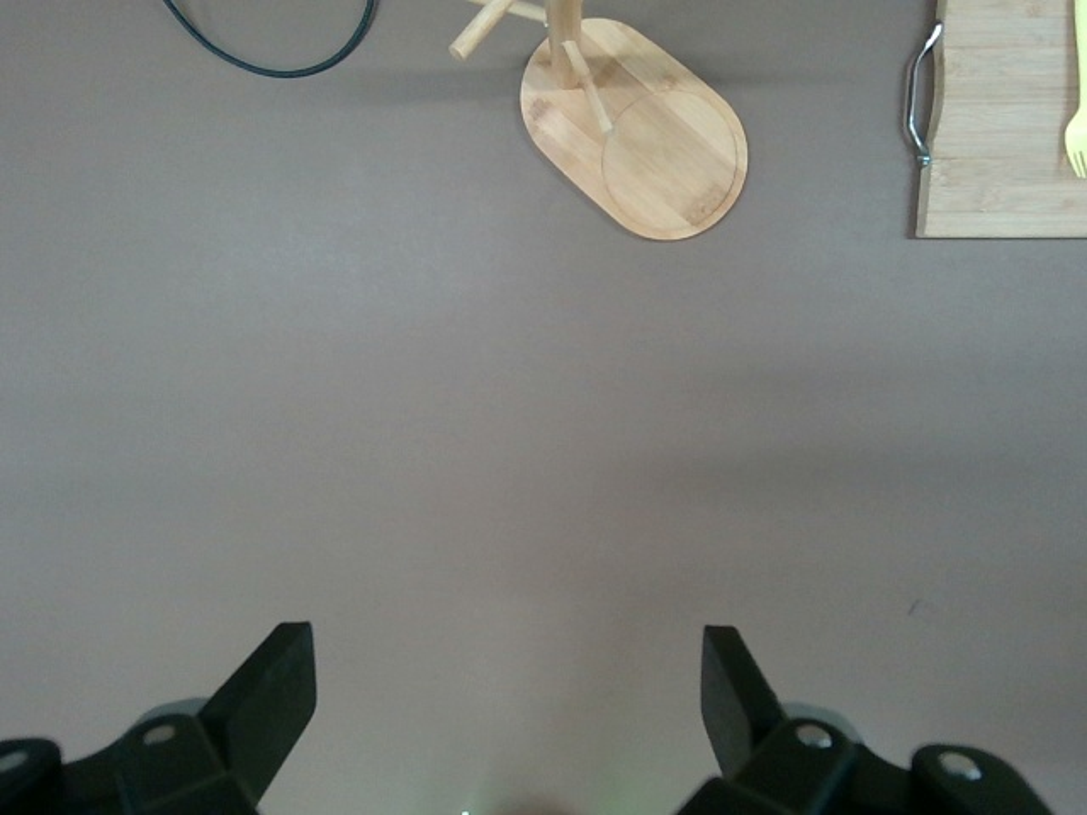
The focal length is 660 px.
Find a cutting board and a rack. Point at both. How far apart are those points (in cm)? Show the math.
Cutting board: pixel (1006, 121), depth ≈ 56.1 cm
Rack: pixel (654, 145), depth ≈ 58.0 cm
Gap in the image plane ≈ 30.0 cm
Depth gap = 58.0 - 56.1 = 1.9 cm
Total distance = √(gap in the image plane² + depth gap²) = √(30.0² + 1.9²) = 30.1 cm
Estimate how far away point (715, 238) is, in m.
0.602
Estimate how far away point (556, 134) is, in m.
0.582
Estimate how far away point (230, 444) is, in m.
0.652
